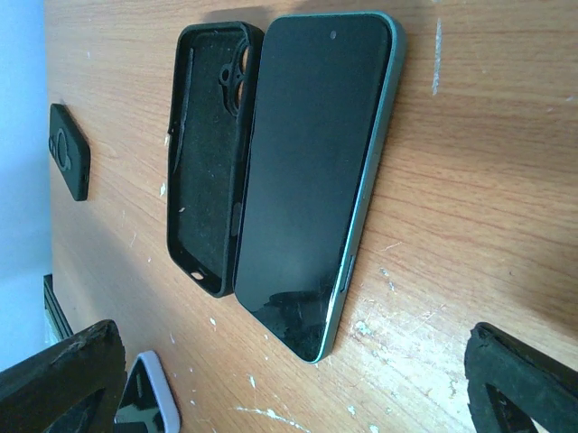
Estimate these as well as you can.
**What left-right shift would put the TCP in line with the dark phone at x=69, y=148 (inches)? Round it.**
Probably 11 in to the left.

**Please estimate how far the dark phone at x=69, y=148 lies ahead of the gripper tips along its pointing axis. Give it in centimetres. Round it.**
Looks like 34 cm.

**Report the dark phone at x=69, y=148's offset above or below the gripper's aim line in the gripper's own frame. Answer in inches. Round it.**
Go 2 in down.

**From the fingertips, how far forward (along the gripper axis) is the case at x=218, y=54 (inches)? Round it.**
Close to 6 in.

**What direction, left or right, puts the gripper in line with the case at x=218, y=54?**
Left, I think.

